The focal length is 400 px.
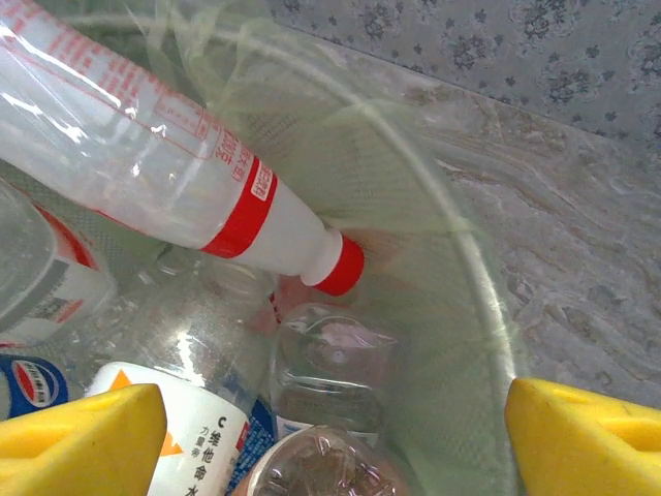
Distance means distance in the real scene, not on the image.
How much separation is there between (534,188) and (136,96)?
41.5 cm

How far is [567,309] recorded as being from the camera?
38.7 centimetres

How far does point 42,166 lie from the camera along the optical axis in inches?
5.06

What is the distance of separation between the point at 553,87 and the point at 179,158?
0.458 metres

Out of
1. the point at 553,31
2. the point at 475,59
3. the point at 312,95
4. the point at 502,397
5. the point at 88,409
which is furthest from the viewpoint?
the point at 475,59

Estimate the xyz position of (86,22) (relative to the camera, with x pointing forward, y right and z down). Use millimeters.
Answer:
(148, -91, -84)

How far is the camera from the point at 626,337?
14.78 inches

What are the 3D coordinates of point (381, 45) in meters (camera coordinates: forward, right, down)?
(0.508, 0.063, -0.257)

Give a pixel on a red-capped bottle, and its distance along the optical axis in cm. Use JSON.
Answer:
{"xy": [155, 165], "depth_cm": 13.5}

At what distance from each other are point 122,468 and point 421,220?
104 mm

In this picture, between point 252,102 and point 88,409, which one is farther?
point 252,102

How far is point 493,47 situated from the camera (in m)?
0.442

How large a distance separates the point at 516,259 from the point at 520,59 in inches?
8.78

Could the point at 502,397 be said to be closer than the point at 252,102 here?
Yes

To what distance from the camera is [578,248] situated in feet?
1.339

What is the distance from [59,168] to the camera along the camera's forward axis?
0.128 meters

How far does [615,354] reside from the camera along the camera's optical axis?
0.371 meters

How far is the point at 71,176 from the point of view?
13.0cm
